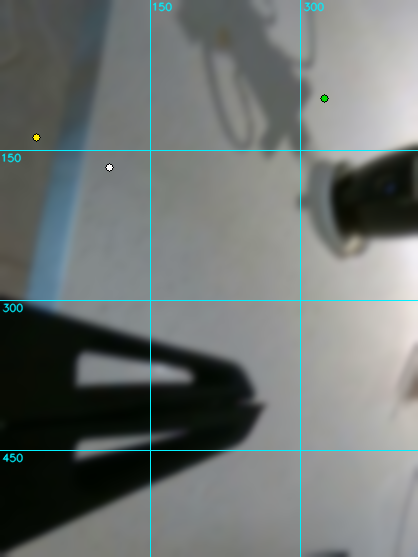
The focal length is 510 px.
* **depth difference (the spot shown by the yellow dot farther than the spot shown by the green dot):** 74.8 centimeters.
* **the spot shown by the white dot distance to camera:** 35.3 centimeters.
